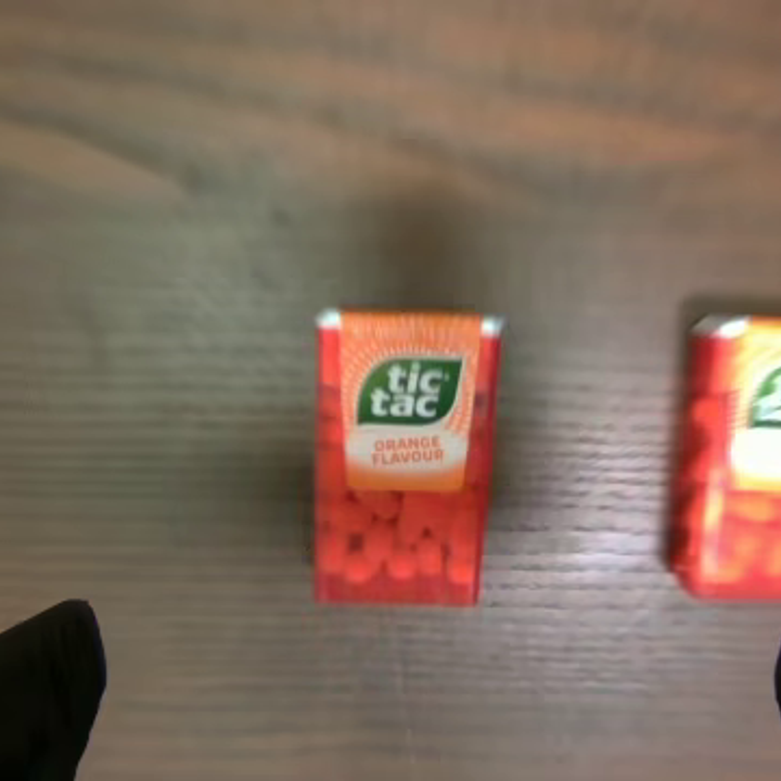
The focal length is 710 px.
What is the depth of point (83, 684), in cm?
9.7
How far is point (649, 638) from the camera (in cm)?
17.1
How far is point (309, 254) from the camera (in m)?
0.155
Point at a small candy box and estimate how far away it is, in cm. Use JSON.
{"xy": [408, 365], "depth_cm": 14.6}
